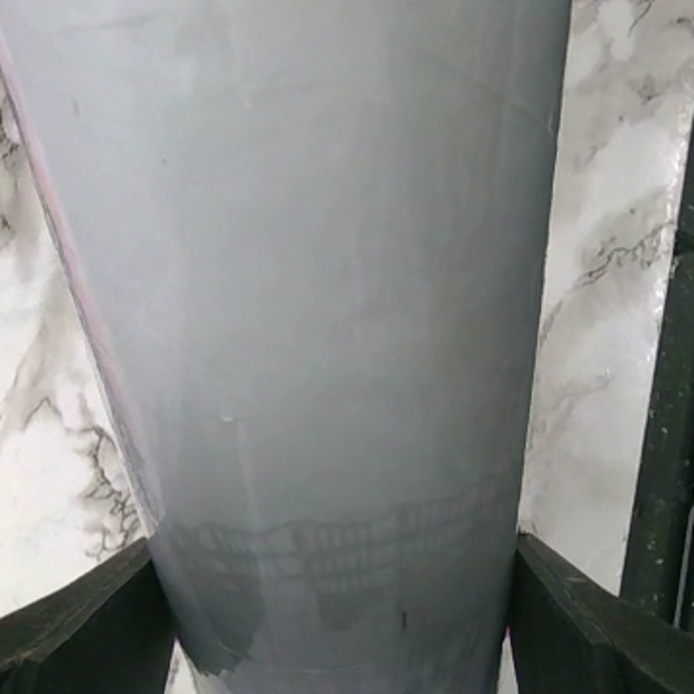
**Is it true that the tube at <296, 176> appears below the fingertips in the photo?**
no

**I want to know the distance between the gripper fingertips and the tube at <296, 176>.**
8.9 cm

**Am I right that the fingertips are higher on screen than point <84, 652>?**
yes

